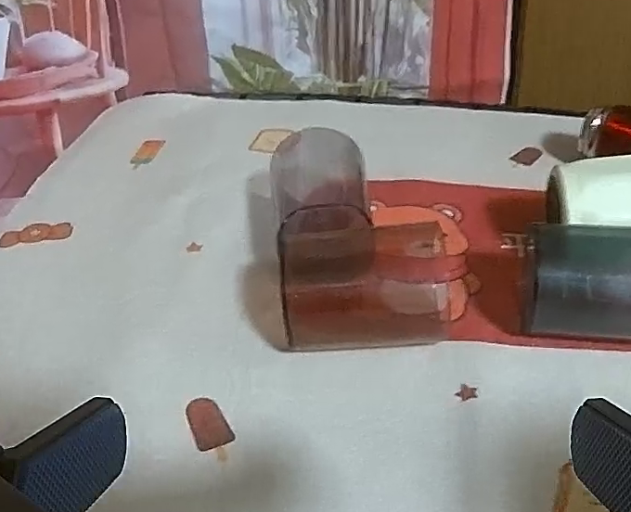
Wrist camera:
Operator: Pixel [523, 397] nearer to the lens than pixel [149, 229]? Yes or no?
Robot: yes
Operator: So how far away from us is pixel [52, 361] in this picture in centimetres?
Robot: 39.1
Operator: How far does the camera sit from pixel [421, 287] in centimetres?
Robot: 37.2
